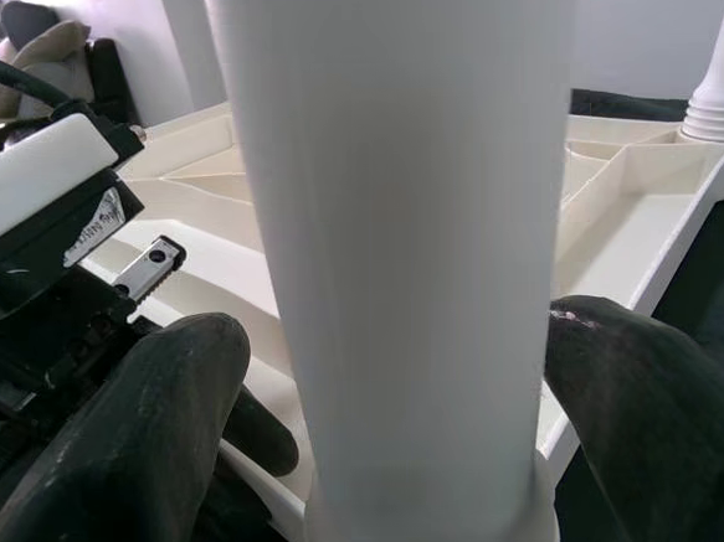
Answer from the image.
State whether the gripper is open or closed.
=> Open, around a white post
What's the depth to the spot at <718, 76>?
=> 0.307 meters
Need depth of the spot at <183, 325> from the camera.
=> 0.084 meters
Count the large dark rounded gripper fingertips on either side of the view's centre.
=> Two
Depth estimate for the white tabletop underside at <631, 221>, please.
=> 0.343 meters
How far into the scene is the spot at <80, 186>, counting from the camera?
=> 0.116 meters
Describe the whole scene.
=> A thick, smooth white cylindrical post fills the middle of the view, with a dark rounded gripper finger on each side. Behind it is a white ribbed structure that looks like moulded plastic, with another white post at the far right. Dark mechanical parts are on the left, and cushions on a dark seat are visible in the upper left background.
